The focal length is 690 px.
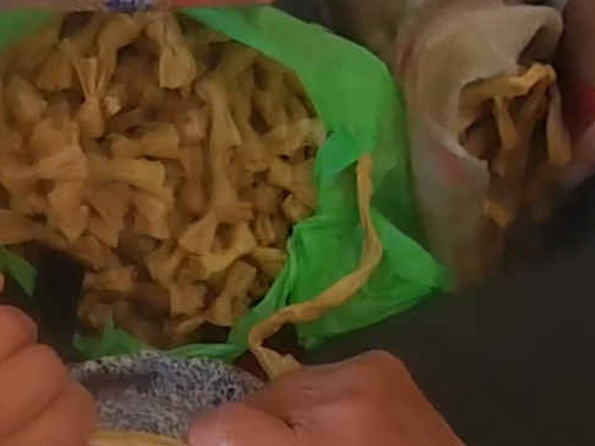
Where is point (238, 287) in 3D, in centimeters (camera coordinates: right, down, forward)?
(-4.4, 4.7, 50.2)

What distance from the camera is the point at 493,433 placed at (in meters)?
0.683

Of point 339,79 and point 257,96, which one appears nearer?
point 339,79

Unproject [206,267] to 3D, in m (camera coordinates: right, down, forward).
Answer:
(-0.062, 0.030, 0.462)

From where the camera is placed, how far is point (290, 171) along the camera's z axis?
0.510 meters

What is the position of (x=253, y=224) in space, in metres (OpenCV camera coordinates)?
(-0.033, 0.001, 0.504)

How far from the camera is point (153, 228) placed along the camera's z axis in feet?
1.486

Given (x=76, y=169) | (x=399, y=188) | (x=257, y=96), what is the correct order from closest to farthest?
(x=76, y=169) → (x=257, y=96) → (x=399, y=188)

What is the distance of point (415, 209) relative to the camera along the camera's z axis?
56.8cm

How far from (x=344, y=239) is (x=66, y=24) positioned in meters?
0.245

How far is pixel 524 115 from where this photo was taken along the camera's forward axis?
63.8 cm

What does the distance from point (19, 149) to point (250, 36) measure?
0.157 meters

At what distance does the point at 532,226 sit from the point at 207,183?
351 mm

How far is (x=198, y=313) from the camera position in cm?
49.2

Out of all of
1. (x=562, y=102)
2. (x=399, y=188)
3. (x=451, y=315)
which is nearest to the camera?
(x=399, y=188)

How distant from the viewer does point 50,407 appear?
0.237 m

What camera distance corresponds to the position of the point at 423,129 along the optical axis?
0.524 meters

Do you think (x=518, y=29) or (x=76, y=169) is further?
(x=518, y=29)

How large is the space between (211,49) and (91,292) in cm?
18.8

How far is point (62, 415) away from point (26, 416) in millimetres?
14

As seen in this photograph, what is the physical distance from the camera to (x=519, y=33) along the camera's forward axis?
0.525 m

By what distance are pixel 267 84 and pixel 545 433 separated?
399mm

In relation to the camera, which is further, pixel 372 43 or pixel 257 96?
pixel 372 43
